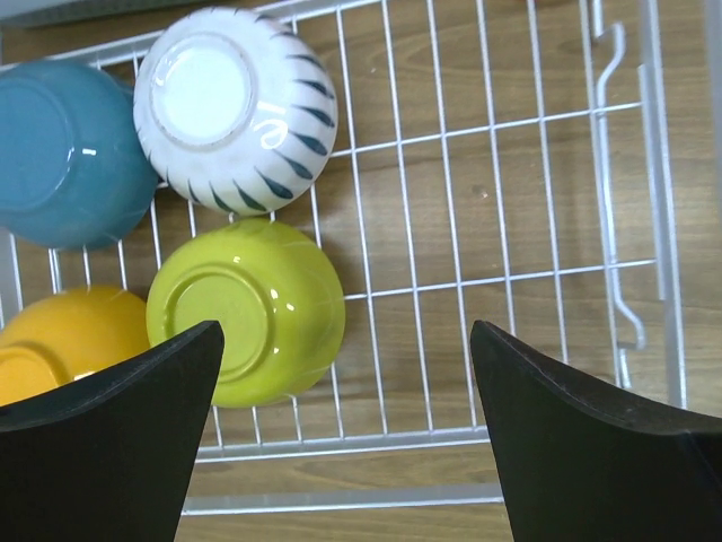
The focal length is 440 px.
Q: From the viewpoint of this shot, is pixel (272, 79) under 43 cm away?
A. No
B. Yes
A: B
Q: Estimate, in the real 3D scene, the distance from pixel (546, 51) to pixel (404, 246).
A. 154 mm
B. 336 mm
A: A
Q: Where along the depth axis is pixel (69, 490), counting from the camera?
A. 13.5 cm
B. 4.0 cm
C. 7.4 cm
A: C
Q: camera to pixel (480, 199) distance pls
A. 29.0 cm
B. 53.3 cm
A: A
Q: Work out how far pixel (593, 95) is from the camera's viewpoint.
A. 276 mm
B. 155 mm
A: A
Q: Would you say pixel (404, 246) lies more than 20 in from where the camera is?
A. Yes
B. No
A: B
